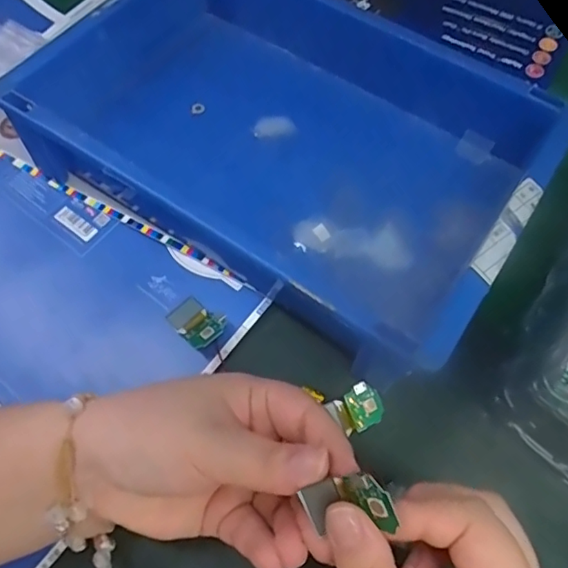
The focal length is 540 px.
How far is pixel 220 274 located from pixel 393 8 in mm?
313

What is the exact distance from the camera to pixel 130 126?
377 mm

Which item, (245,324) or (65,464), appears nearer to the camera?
(65,464)

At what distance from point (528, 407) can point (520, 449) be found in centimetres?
3.8

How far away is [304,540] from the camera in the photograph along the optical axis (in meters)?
0.215

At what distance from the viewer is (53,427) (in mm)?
243

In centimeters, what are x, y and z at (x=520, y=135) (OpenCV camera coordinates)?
(15.8, -9.9, 36.5)

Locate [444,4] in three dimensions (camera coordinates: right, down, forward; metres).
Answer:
(0.143, -0.249, 0.484)

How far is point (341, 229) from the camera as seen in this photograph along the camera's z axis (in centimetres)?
34.7

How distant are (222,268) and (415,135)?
174mm

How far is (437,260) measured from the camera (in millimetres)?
339

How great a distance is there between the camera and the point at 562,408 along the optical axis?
0.263 meters

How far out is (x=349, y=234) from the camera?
347 mm

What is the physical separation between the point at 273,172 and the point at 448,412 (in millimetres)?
190

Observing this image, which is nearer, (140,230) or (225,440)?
(225,440)

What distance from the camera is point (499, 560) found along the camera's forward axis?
0.184m

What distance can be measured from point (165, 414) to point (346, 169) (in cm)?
21.9

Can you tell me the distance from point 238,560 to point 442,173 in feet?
0.901

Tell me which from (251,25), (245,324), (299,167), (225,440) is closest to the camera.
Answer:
(225,440)

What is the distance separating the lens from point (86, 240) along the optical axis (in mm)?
358

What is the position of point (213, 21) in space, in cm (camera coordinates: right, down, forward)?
(-5.7, -21.1, 43.5)

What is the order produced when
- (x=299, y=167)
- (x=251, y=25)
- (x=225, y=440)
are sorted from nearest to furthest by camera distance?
(x=225, y=440), (x=299, y=167), (x=251, y=25)
